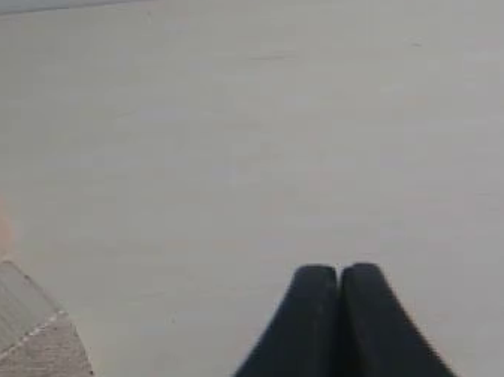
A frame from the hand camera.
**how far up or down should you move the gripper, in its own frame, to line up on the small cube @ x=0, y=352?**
down 117 millimetres

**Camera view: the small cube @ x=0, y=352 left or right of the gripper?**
left

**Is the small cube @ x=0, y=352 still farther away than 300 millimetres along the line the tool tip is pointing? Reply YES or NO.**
NO

